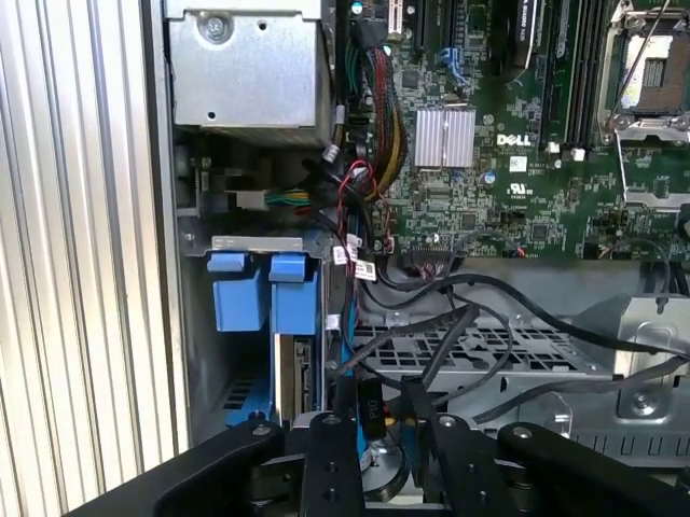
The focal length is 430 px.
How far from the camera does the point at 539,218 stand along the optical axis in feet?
1.109

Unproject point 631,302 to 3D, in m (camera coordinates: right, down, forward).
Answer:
(0.183, 0.024, 0.269)

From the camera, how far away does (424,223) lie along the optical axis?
0.338 metres

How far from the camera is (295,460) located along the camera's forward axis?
9.7 centimetres

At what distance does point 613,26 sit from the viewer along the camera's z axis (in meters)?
0.307

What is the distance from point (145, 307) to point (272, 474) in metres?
0.317

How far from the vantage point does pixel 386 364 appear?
29.4cm

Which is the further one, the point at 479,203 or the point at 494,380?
the point at 479,203

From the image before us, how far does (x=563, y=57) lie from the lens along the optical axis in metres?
0.296

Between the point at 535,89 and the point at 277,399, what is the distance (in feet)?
0.935

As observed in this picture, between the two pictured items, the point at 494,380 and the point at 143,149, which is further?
the point at 143,149

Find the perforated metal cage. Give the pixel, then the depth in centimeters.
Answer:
[485, 357], 30.2 centimeters

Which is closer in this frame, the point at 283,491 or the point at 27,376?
the point at 283,491

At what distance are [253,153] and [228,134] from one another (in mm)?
72

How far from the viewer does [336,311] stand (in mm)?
281

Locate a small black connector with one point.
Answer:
[368,407]

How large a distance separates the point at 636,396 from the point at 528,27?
245 millimetres

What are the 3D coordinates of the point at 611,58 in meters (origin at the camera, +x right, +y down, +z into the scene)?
(0.198, -0.153, 0.313)

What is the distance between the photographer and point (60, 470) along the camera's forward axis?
0.399 meters

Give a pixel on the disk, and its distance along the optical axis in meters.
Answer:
(288, 372), 0.222 meters
